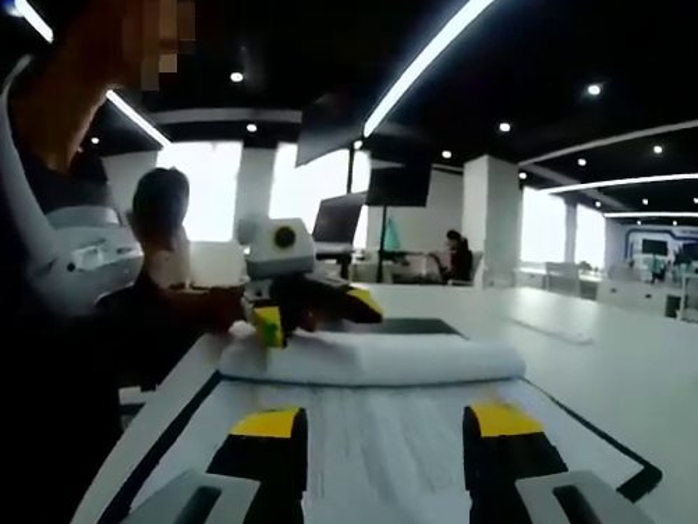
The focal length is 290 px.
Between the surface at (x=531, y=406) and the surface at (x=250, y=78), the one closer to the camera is the surface at (x=531, y=406).
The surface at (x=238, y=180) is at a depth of 470 centimetres.
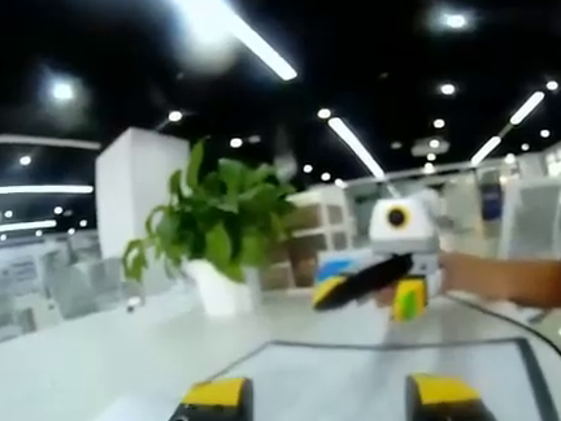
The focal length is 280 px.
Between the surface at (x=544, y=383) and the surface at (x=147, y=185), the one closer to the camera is the surface at (x=544, y=383).
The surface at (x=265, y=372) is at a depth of 27 centimetres.
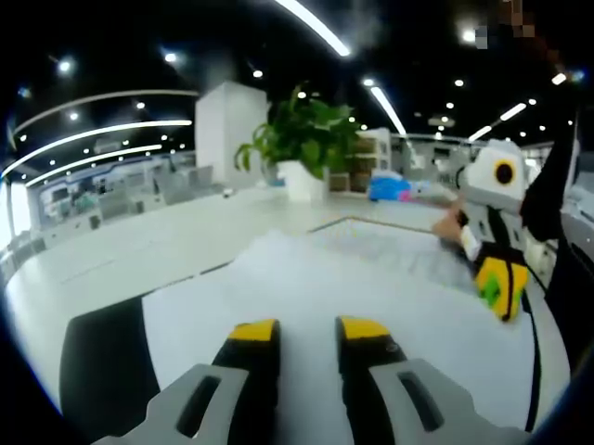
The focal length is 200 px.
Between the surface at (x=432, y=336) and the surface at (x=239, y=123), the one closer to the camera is the surface at (x=432, y=336).
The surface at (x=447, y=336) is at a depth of 9 centimetres.
